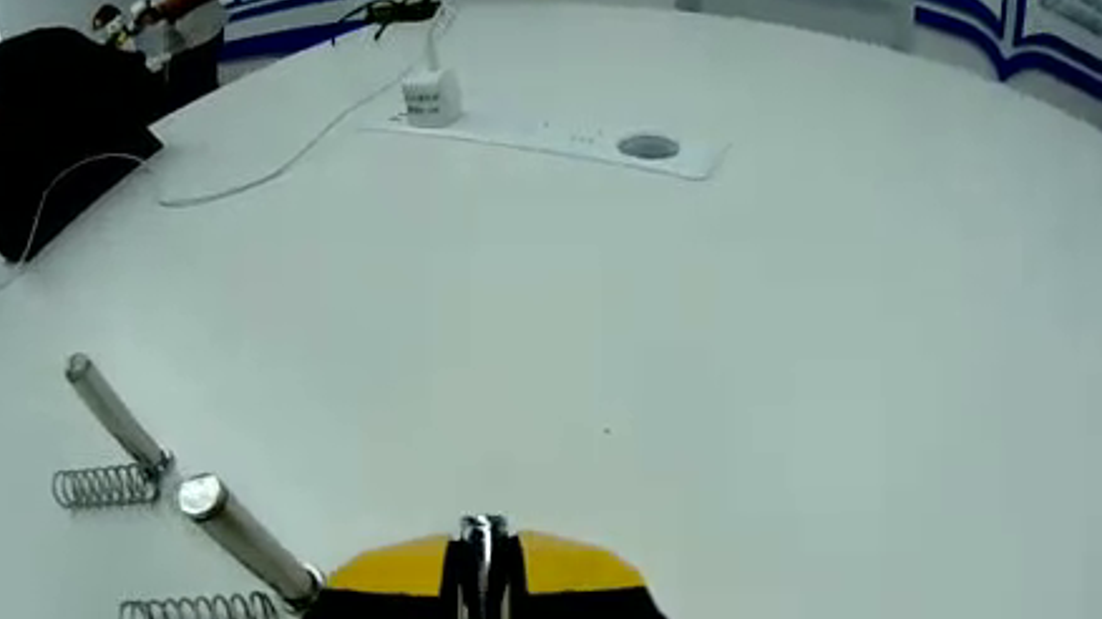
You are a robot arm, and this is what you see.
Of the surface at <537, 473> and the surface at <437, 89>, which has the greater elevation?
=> The surface at <437, 89>
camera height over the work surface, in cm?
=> 14.3 cm
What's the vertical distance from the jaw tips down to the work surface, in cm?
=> 1.8 cm
